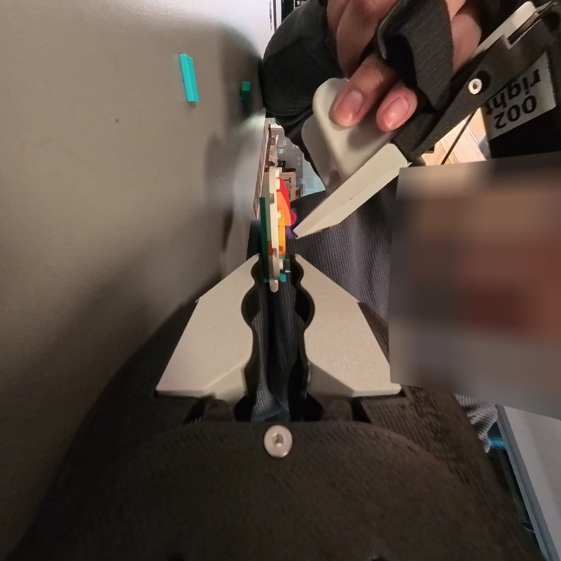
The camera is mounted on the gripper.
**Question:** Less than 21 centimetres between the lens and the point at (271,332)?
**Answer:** No

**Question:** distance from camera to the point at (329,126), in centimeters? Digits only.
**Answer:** 12.2

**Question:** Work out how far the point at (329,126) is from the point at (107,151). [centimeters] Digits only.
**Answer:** 10.3

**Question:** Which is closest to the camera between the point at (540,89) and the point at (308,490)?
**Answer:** point at (308,490)

